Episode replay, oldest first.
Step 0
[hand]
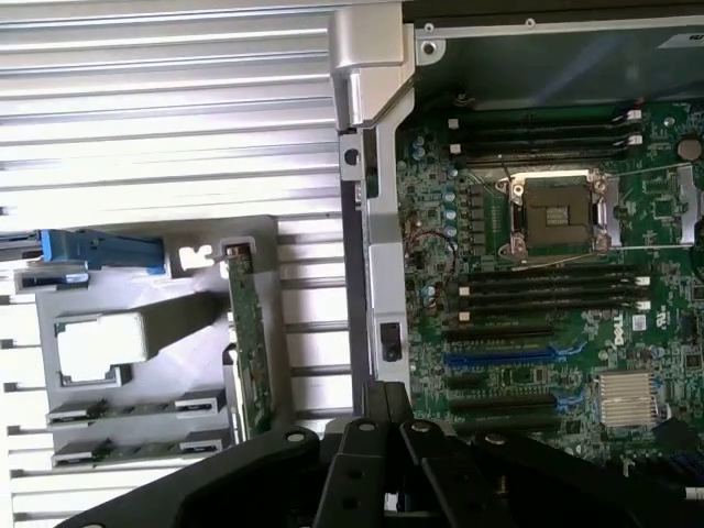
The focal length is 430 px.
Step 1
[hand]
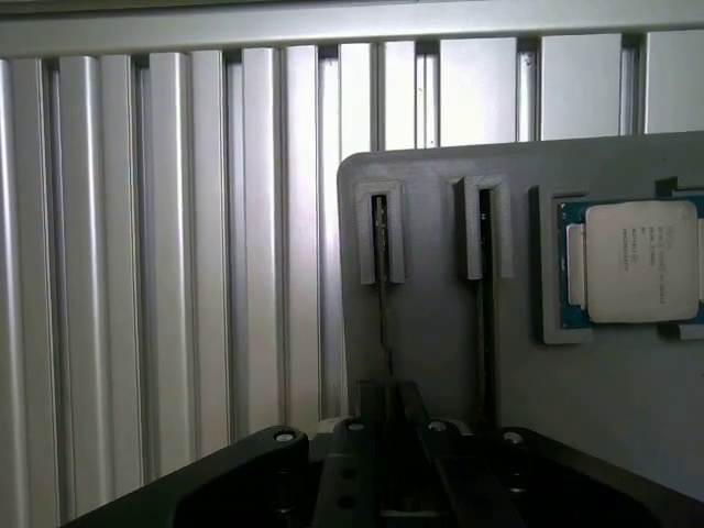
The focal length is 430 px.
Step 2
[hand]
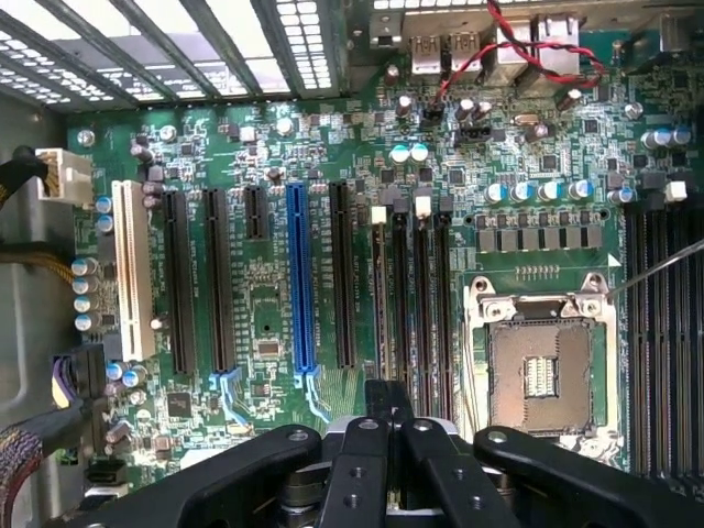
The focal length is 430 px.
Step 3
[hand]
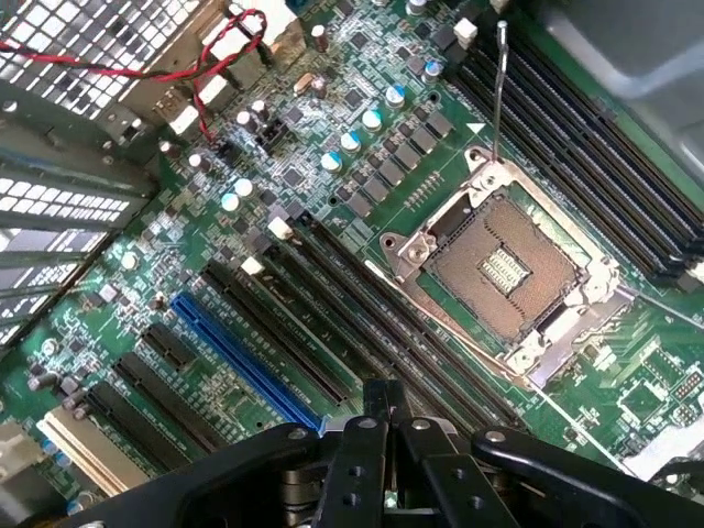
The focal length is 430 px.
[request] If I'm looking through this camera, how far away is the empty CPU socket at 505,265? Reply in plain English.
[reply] The empty CPU socket at 505,265 sits about 20.2 centimetres away.
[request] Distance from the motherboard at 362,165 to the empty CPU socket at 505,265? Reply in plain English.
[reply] Approximately 8.1 centimetres.
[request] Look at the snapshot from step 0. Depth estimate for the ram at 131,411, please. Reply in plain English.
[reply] About 36.8 centimetres from the camera.
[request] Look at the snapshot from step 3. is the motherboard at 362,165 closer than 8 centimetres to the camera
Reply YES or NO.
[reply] NO.
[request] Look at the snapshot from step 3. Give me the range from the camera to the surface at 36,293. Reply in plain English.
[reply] Its depth is about 19.2 centimetres.
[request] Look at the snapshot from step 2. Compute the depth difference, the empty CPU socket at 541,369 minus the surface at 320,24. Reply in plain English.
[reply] It's 7.1 centimetres deeper.
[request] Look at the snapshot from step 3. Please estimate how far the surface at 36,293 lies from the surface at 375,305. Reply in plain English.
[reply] About 15.3 centimetres.
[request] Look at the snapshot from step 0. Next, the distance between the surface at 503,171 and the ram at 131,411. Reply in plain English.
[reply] Approximately 37.7 centimetres.
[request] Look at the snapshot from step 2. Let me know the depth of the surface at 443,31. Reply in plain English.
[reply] About 18.9 centimetres from the camera.
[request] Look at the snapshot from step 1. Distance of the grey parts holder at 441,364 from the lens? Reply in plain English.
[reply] Roughly 16.7 centimetres.
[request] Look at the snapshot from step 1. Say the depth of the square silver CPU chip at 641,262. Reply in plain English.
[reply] Somewhere near 14.9 centimetres.
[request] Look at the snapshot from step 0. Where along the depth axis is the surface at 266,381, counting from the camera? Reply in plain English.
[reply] About 36.1 centimetres.
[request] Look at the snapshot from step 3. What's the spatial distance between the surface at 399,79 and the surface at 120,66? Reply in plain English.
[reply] Around 11.6 centimetres.
